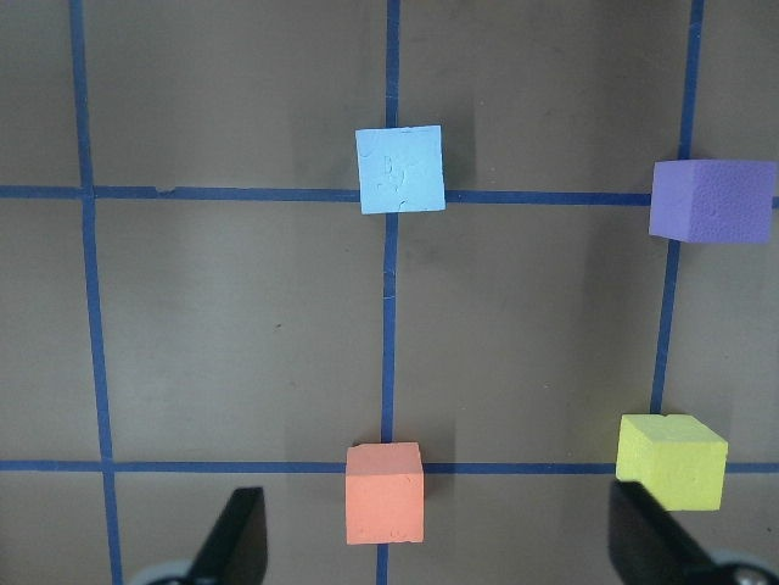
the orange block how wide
I'd say 6.2cm.
